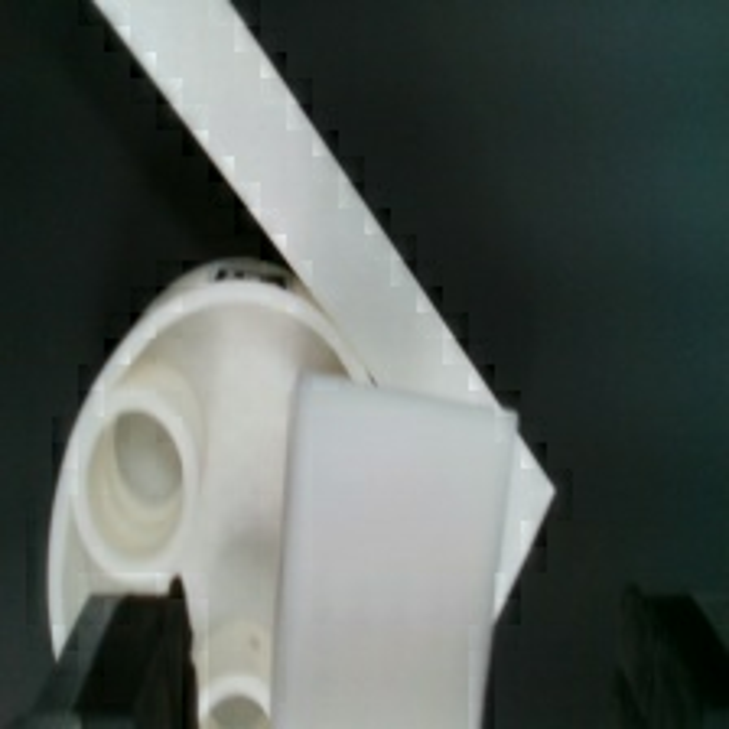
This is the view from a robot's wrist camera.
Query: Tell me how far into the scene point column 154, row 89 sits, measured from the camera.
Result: roughly 15.6 cm
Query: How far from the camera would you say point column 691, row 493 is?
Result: roughly 21.3 cm
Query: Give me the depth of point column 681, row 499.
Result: roughly 21.3 cm
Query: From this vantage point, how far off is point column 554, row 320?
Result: roughly 19.2 cm
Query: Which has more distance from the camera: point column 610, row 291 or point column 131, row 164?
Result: point column 610, row 291
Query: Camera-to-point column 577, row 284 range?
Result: roughly 19.1 cm
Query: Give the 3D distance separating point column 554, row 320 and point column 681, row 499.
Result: roughly 7.5 cm
